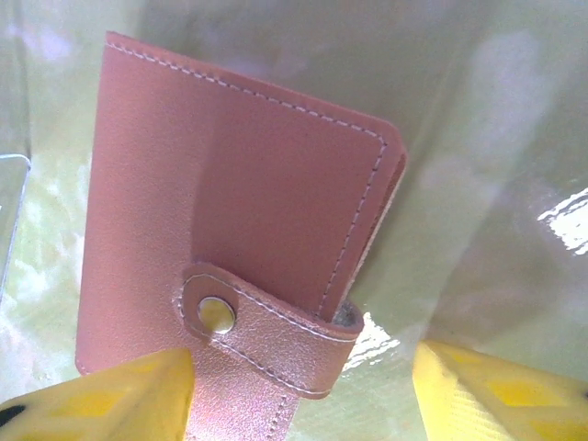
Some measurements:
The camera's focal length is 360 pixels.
* **gap fingertips the supple card holder at 242,190:** 4.8 centimeters.
* **the small shiny metal snap stud at 215,312 horizontal side vs hand:** Left.
